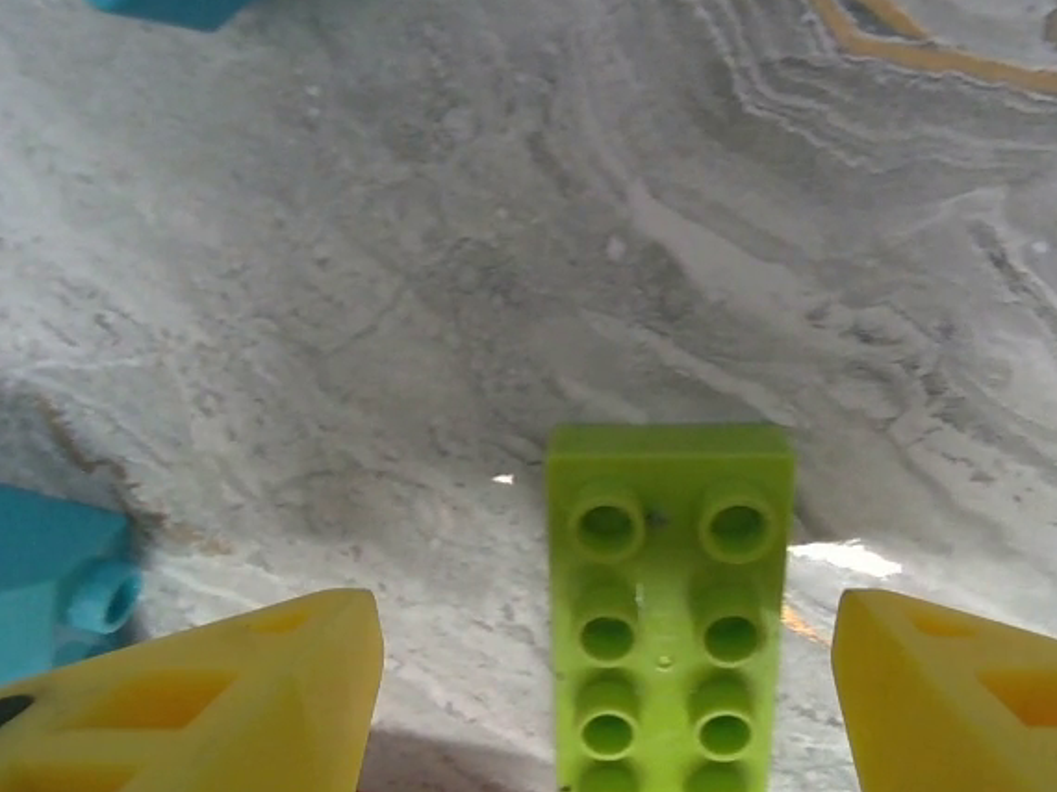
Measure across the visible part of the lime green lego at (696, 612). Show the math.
Actual size ≈ 3.1 cm
Edge pixels: (553, 612), (779, 612)
Size in pixels = 779 − 553 = 226 px
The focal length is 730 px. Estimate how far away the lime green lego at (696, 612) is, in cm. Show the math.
Distance = focal length × actual size ÷ size in pixels = 730 × 3.1 ÷ 226 = 10.0 cm
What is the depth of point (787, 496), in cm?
9.3
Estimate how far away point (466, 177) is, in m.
0.09
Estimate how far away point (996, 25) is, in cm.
8.3
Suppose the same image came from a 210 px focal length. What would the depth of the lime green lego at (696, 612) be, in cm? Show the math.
Distance = focal length × actual size ÷ size in pixels = 210 × 3.1 ÷ 226 = 2.9 cm
